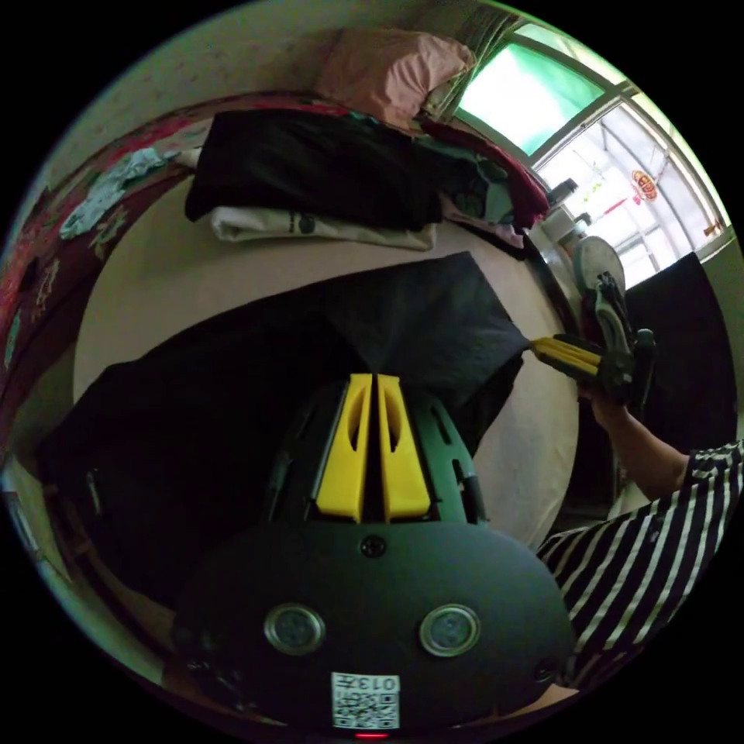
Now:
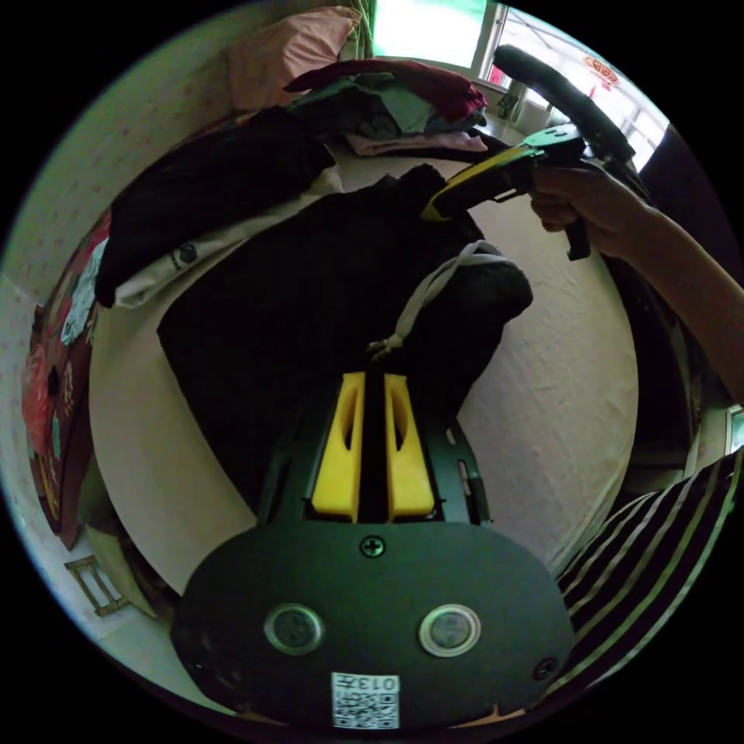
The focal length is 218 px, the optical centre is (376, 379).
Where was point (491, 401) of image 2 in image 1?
[497, 429]
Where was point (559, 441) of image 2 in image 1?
[527, 465]
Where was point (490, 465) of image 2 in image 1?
[492, 471]
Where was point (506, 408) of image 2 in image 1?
[504, 436]
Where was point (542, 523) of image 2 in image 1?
[513, 521]
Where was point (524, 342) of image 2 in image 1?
[518, 397]
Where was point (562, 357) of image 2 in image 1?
[536, 412]
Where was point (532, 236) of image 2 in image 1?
[534, 327]
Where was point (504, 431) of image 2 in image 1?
[501, 450]
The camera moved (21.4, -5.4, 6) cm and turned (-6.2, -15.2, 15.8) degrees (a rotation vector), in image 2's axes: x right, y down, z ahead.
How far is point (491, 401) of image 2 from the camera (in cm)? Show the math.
Match in image 1: (497, 429)
Lens distortion: too large to triangulate
Depth ≈ 28.0 cm
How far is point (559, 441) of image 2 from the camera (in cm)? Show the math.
Match in image 1: (527, 465)
Lens distortion: too large to triangulate
Depth ≈ 27.1 cm
